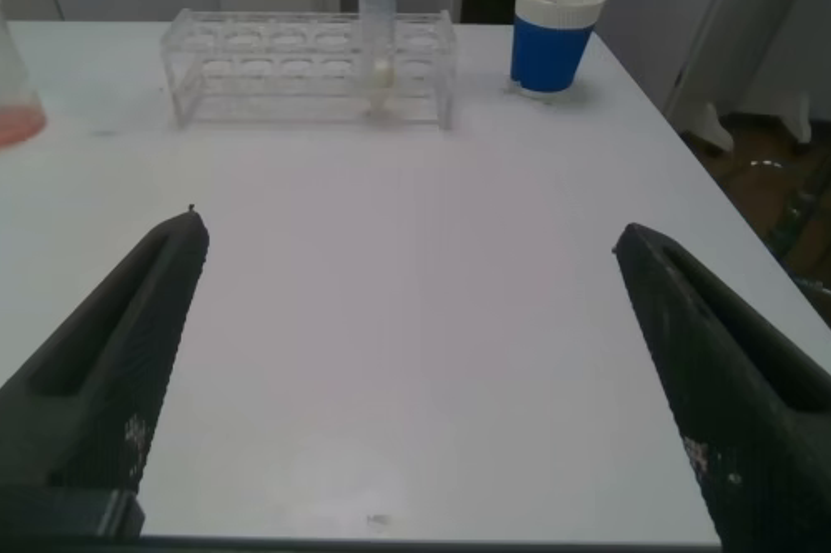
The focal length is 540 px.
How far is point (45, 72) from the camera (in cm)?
55.1
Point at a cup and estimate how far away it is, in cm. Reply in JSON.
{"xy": [554, 20], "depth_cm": 45.6}
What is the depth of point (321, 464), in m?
0.252
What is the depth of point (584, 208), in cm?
38.9
